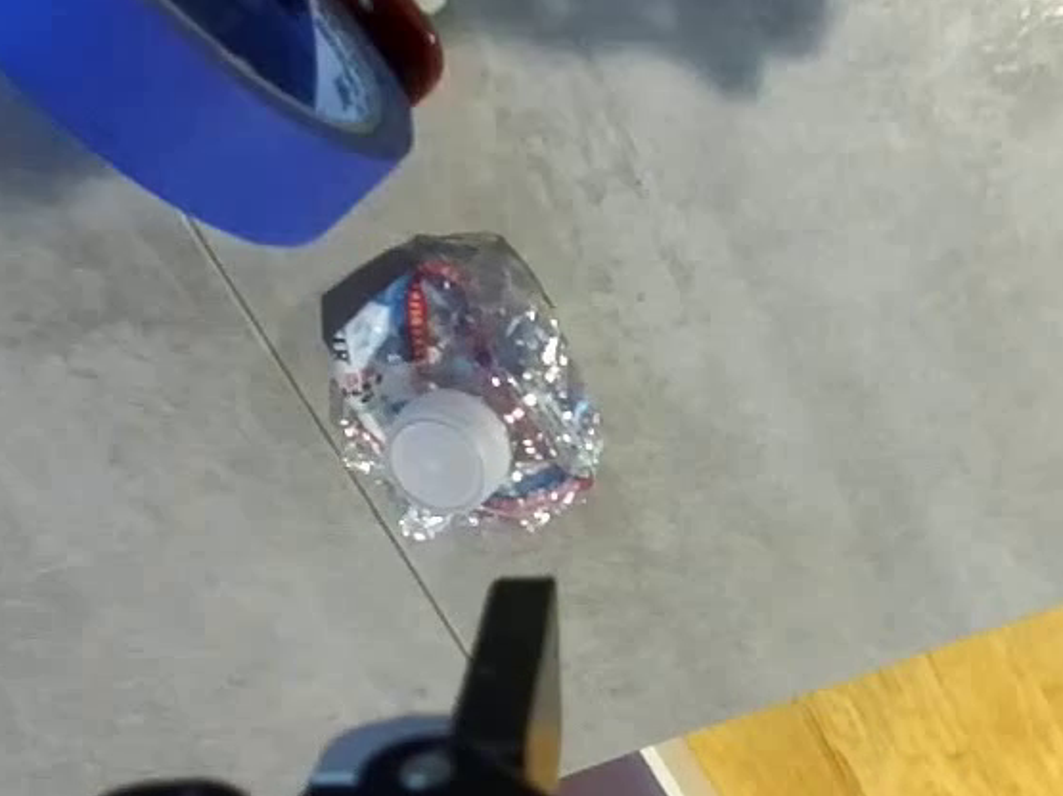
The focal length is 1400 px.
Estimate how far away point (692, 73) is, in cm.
33.4
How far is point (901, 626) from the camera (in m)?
0.409
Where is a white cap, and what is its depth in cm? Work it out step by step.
Position in the image: (447, 442)
Opposite edges: (404, 407), (492, 495)
Apparent span = sqrt((492 - 404)^2 + (495 - 407)^2) = 124 px
Real span ≈ 2.8 cm
Depth = focal length * real span / apparent span = 1400 * 2.8 / 124 = 31.6 cm
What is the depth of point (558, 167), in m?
0.345
